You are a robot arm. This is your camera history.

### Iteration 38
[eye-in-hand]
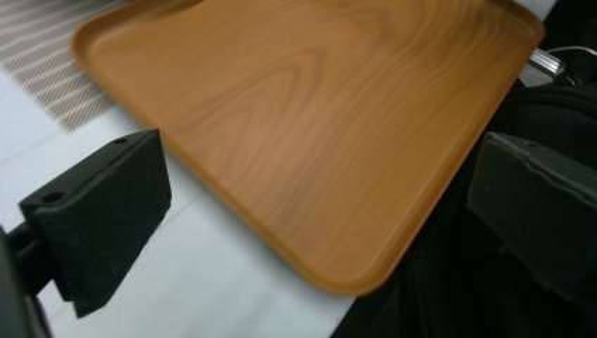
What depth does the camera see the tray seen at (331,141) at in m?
0.214 m
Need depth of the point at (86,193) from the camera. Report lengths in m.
0.058 m
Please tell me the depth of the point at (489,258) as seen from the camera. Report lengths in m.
0.206 m

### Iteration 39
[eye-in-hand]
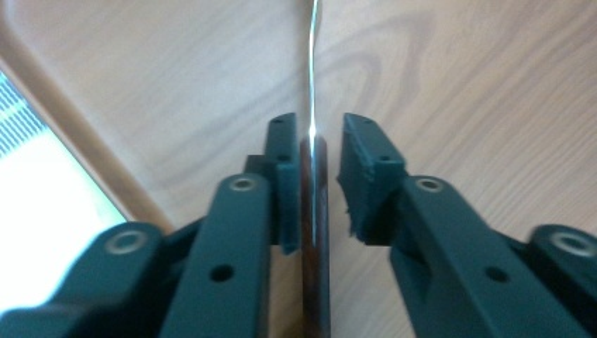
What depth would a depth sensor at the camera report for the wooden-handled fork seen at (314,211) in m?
0.118 m
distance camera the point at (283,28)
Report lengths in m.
0.133 m
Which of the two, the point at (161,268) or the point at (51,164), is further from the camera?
The point at (51,164)
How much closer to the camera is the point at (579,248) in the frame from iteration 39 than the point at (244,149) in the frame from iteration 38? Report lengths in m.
0.138 m

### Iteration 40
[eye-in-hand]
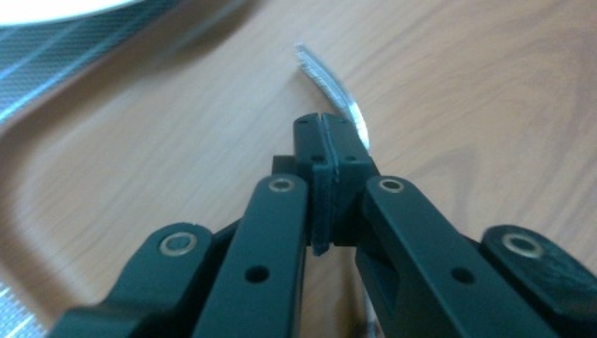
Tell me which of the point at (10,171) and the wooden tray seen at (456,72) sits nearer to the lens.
The point at (10,171)
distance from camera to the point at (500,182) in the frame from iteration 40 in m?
0.133 m
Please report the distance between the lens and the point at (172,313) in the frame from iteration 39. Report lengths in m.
0.047 m
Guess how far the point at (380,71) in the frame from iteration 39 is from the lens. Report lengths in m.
0.138 m
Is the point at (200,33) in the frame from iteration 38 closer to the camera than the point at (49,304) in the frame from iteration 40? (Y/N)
N
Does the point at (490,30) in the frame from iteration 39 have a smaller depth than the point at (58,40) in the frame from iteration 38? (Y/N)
Y
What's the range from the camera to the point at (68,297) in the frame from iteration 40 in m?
0.103 m
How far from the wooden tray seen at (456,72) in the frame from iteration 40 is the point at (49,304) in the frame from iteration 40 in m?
0.182 m
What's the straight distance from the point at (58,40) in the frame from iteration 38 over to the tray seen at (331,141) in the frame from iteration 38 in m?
0.213 m
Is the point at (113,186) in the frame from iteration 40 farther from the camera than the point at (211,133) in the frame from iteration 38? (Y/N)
N
